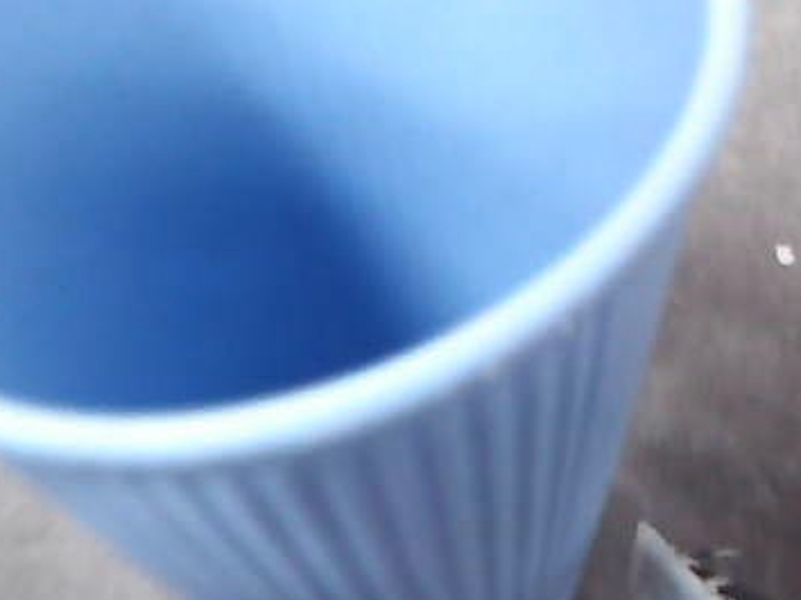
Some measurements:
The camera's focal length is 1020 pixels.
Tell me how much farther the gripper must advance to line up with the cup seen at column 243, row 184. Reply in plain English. The gripper's remaining advance to be level with the cup seen at column 243, row 184 is 1.0 in.
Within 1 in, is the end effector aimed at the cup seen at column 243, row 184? no
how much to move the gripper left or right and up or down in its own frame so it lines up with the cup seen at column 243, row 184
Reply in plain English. In the gripper's frame, pointing the fingers straight at the cup seen at column 243, row 184 calls for a shift of 0.3 in to the left and 1.8 in up.
